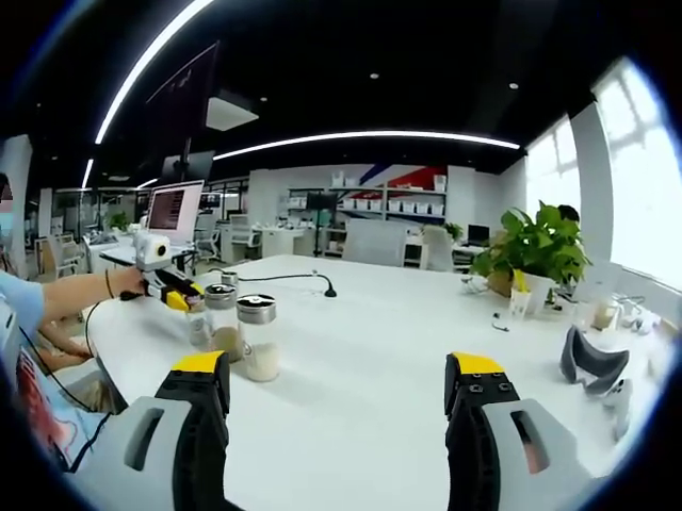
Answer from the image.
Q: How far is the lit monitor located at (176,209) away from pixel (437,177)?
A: About 5.14 metres
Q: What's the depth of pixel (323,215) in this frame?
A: About 4.50 metres
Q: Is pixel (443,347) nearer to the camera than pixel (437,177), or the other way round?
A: Pixel (443,347)
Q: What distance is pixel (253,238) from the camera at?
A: About 3.71 metres
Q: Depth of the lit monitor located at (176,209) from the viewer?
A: About 0.68 metres
